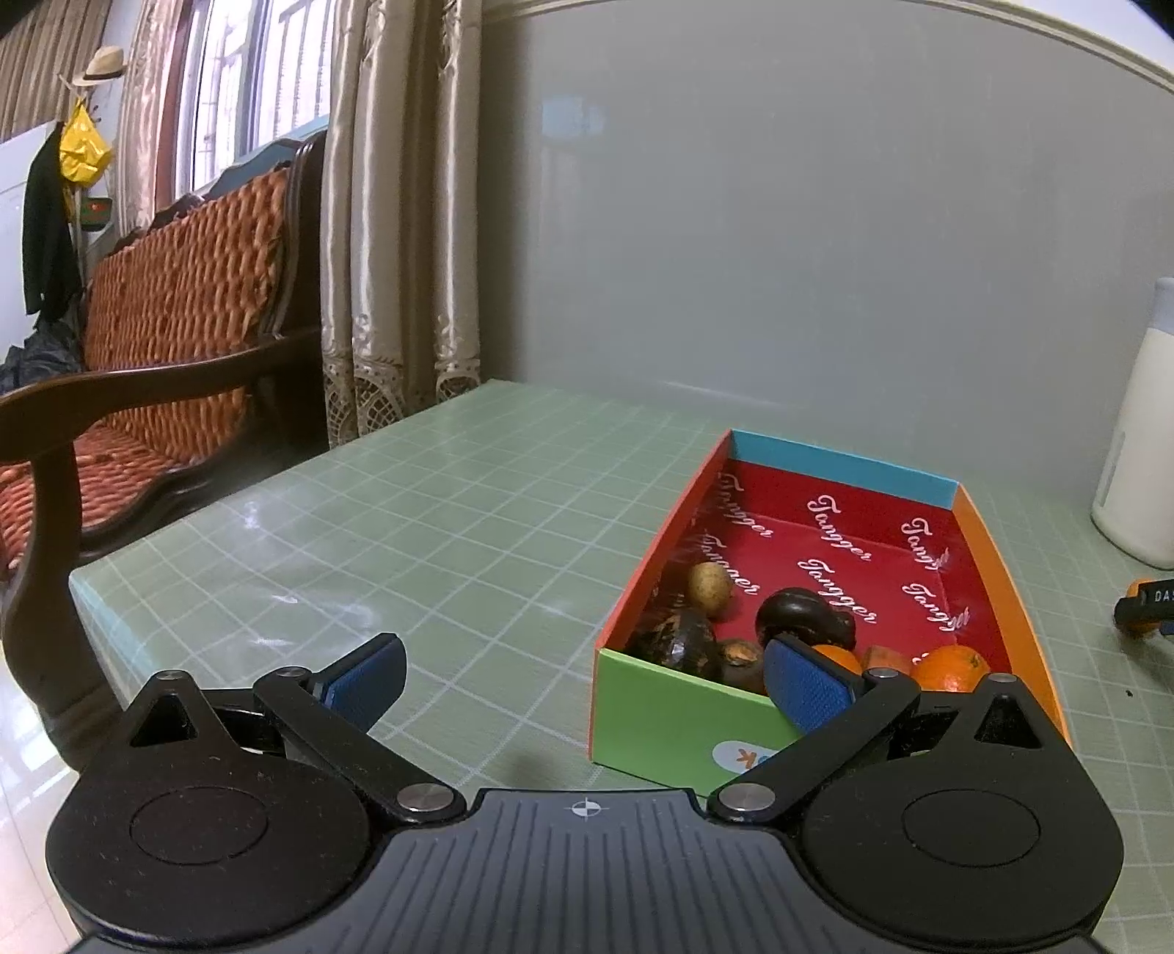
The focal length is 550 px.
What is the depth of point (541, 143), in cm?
57.9
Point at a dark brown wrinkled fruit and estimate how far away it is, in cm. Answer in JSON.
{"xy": [797, 610], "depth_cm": 20.9}
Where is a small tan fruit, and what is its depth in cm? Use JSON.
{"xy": [711, 588], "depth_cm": 25.4}
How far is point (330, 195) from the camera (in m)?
0.547
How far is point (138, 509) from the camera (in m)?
0.540
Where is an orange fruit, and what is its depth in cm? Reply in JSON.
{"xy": [947, 667], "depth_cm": 18.0}
